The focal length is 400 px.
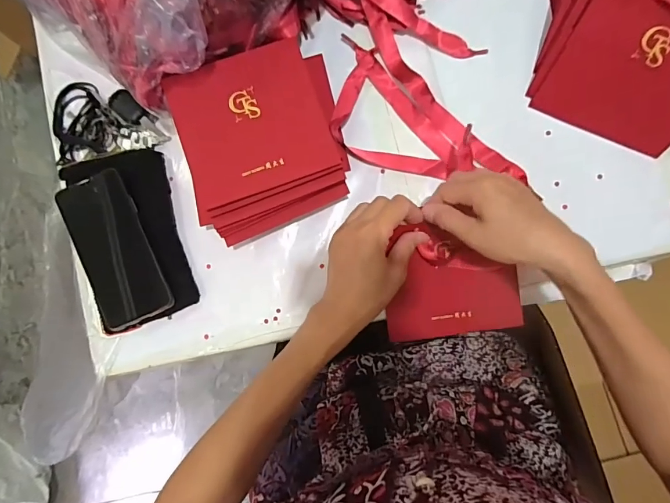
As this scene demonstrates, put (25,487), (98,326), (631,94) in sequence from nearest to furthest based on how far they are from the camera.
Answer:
1. (631,94)
2. (98,326)
3. (25,487)

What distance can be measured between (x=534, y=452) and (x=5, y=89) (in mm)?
1751

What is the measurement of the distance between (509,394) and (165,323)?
0.424m

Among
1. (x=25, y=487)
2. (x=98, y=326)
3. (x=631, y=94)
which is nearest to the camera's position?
(x=631, y=94)

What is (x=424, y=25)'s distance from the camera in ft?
1.462

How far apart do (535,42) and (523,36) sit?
14 millimetres

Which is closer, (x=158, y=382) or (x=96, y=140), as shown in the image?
(x=96, y=140)

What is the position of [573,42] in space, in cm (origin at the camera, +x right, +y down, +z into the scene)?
(23.3, -20.3, 38.9)

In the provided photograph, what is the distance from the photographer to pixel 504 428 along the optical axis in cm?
42.1

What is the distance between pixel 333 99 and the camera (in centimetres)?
45.2

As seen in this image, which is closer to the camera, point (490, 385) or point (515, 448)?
point (515, 448)

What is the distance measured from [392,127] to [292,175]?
13.7 cm

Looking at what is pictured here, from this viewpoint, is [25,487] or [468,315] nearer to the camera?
[468,315]

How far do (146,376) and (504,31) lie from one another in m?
1.371

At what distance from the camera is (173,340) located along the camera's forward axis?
460 millimetres

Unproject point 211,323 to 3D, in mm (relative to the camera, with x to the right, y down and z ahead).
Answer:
(-140, 82, 454)

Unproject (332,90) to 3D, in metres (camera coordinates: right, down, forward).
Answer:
(-0.003, -0.183, 0.454)

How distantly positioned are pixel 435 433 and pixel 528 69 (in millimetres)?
399

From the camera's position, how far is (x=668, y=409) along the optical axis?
0.303 meters

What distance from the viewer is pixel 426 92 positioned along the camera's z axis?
0.437 metres

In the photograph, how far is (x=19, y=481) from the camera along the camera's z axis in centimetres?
119.5

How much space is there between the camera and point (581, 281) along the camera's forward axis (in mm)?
306

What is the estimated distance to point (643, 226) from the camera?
1.371ft
